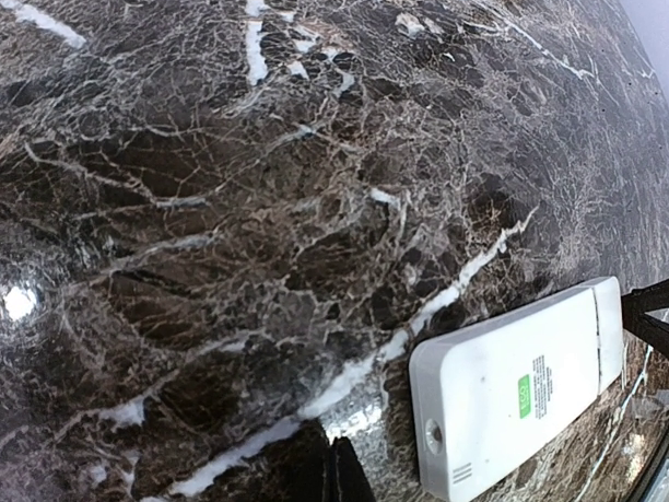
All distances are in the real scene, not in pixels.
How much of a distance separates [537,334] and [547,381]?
0.065 ft

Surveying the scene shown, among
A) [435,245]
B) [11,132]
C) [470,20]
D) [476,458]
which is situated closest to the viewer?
[11,132]

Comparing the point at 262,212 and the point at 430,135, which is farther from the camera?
the point at 430,135

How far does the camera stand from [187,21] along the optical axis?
9.5 centimetres

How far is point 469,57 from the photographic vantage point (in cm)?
15.1

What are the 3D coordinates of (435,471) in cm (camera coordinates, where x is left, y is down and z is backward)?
(-3.1, 6.6, -9.7)

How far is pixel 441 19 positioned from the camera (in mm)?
147

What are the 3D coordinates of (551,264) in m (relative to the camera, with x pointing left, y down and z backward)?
(-0.101, 0.006, -0.155)

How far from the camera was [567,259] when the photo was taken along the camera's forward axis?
163 millimetres

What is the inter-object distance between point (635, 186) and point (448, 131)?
22.7cm

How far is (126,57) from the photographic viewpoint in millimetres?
85

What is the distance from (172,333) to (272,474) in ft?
0.134

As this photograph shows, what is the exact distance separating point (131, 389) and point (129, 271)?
2.9cm

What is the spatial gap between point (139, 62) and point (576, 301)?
0.585 ft

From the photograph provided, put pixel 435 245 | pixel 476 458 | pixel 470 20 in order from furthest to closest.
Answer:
1. pixel 470 20
2. pixel 435 245
3. pixel 476 458

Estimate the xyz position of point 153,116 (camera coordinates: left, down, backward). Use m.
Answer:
(0.048, -0.036, -0.088)

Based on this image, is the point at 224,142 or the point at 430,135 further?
the point at 430,135

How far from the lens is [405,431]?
0.355ft

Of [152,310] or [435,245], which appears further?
[435,245]

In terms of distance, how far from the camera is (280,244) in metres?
0.099

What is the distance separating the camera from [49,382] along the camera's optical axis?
68 millimetres

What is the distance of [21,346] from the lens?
0.066 m

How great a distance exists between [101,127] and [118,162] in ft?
0.038
